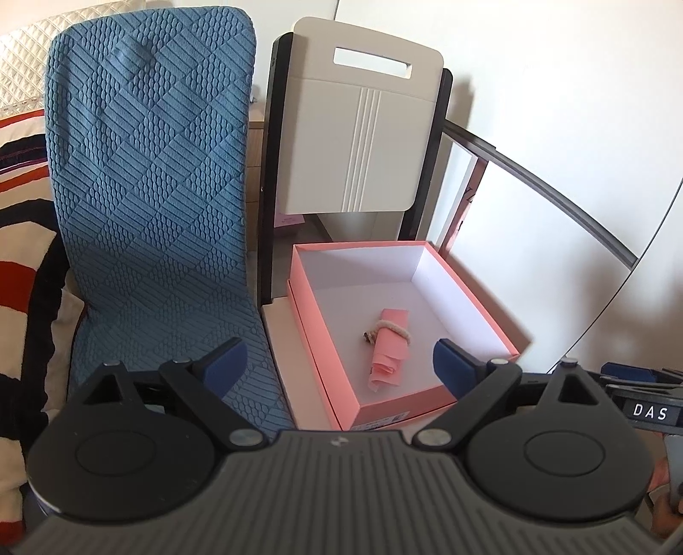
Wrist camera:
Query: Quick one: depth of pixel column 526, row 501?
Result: approximately 38 millimeters
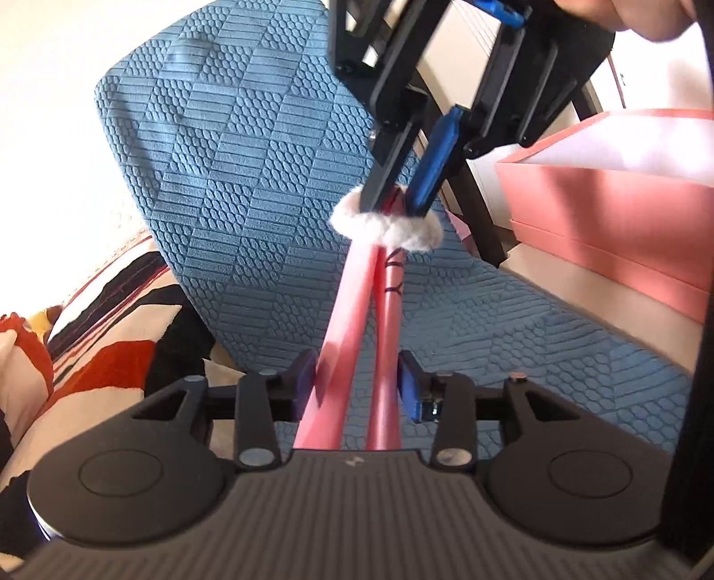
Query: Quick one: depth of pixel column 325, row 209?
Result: approximately 440 millimeters
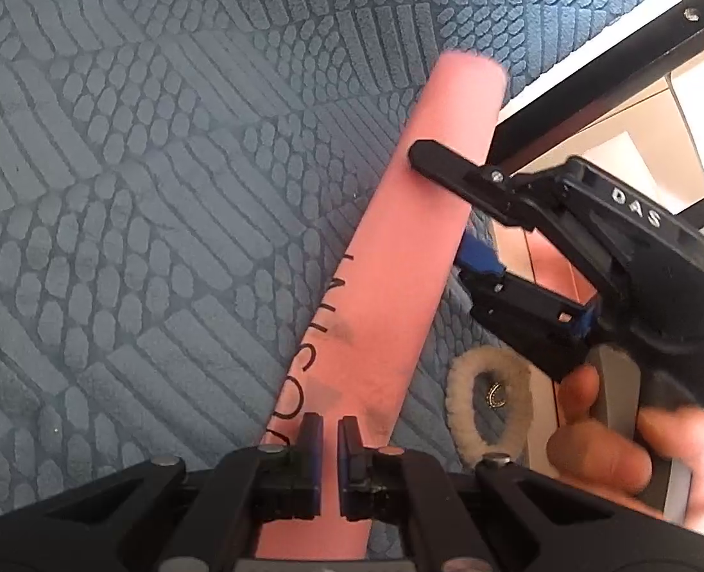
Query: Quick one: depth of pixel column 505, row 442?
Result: approximately 280 millimeters
